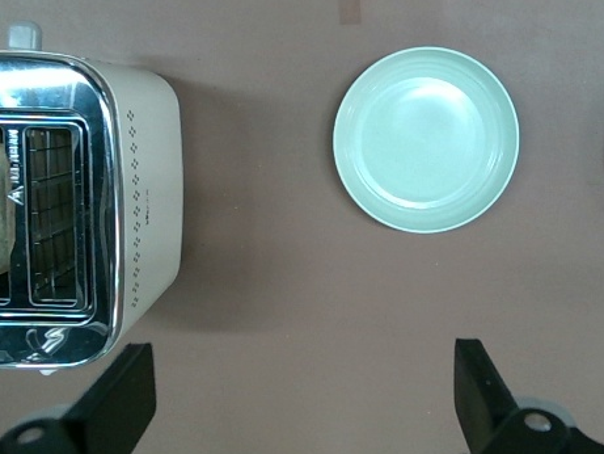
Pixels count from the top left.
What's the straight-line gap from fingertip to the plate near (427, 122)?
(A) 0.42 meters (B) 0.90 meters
(A) 0.42 meters
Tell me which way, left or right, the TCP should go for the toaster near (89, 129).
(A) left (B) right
(A) left
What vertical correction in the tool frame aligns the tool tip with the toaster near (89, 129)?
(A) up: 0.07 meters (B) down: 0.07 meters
(A) up: 0.07 meters
